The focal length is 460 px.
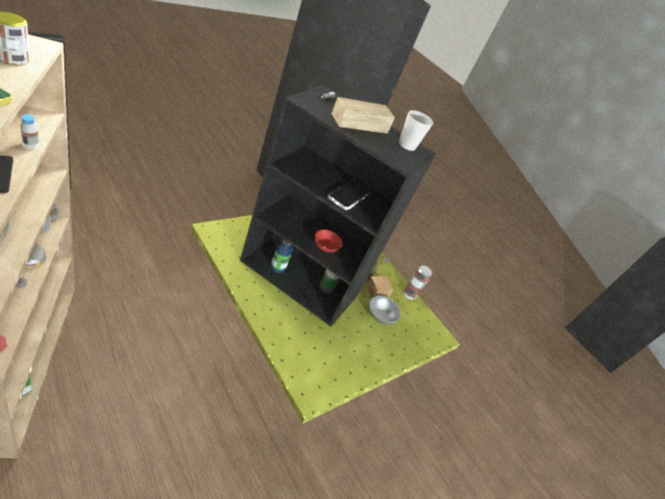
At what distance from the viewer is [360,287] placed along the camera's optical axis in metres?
1.529

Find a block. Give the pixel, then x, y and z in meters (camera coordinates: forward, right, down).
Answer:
[362,116], at (1.158, 0.076, -0.333)

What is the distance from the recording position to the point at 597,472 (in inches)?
93.38

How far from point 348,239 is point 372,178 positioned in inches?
8.98

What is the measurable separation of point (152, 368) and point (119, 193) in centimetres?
118.2

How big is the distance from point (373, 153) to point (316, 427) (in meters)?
1.385

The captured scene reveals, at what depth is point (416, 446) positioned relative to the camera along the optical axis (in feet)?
7.026

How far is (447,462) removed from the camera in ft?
6.995

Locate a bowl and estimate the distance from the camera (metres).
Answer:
(327,240), 1.444 metres

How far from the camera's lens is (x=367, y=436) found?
82.52 inches

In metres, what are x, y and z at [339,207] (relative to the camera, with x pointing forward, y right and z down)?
(1.256, 0.019, -0.114)

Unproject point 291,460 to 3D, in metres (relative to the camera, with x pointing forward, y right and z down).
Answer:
(1.905, -0.169, 0.866)

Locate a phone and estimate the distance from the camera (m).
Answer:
[349, 195], 1.300 m

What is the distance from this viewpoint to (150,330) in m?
2.117

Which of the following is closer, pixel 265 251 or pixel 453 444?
pixel 265 251

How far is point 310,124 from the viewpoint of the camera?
1376 millimetres

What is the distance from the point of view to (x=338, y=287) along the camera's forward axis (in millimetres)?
1604

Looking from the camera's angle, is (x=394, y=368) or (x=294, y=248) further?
(x=294, y=248)

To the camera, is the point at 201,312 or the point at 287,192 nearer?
the point at 287,192

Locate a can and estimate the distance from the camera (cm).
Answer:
[417, 282], 163.5 cm

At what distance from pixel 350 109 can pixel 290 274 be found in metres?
0.639
